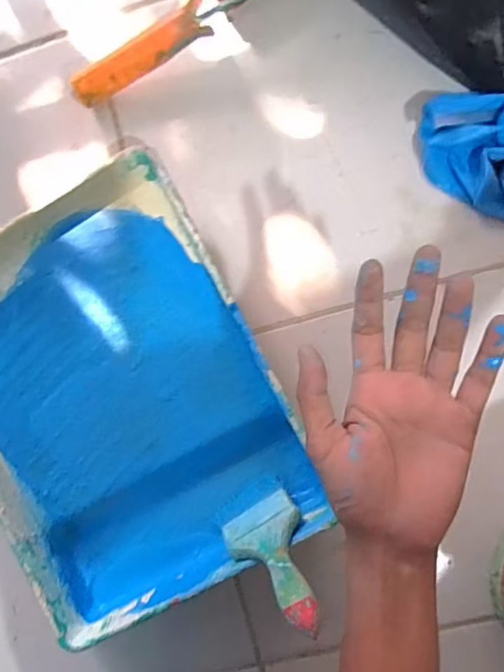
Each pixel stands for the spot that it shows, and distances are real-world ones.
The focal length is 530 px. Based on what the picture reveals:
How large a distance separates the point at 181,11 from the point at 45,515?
1.508ft

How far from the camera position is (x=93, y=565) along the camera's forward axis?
0.48 metres

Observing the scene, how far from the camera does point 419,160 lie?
1.676 ft

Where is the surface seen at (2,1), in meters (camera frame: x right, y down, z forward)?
(-0.245, -0.319, 0.548)

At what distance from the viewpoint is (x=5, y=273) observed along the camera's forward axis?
48.1 cm

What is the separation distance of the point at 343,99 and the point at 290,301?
185mm

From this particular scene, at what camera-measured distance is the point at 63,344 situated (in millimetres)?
486

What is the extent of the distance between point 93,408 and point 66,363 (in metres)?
0.05

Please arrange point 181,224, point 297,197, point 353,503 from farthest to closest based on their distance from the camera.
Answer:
point 297,197 > point 181,224 > point 353,503

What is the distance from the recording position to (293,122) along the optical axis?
523 millimetres

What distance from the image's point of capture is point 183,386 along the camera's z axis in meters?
0.49

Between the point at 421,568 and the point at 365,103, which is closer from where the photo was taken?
the point at 421,568

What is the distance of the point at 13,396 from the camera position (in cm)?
47.9

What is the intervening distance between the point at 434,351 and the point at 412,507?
0.09 meters

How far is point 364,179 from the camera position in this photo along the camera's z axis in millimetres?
514

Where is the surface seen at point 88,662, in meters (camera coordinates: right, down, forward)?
(-0.173, 0.343, 0.499)

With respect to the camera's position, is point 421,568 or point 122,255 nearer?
point 421,568

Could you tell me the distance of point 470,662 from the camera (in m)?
0.48

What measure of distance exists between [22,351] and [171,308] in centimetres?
14.6

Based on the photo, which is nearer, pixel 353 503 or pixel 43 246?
pixel 353 503

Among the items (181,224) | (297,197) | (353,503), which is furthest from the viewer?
(297,197)

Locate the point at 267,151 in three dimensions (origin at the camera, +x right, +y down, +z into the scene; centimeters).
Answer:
(1.1, -16.7, 52.4)

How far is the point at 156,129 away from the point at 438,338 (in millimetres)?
357
